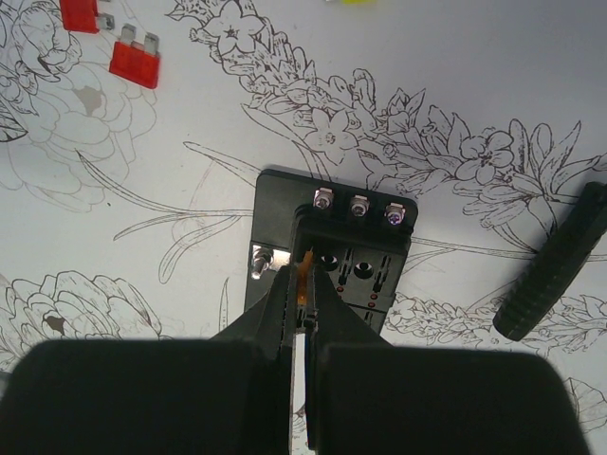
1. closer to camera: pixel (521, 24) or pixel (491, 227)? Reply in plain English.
Of pixel (521, 24) and pixel (491, 227), nearest the camera position is pixel (521, 24).
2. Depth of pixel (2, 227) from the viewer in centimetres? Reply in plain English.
Seen from the camera, pixel (2, 227) lies at a depth of 20.5 cm.
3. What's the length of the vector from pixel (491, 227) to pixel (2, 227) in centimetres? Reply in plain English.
Between pixel (491, 227) and pixel (2, 227), the distance is 25.3 cm.
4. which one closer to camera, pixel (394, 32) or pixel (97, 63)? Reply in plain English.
Pixel (394, 32) and pixel (97, 63) differ in depth, and the closer of them is pixel (394, 32).
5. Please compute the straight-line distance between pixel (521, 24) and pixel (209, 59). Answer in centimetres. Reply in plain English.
The actual distance between pixel (521, 24) and pixel (209, 59) is close to 11.3 cm.
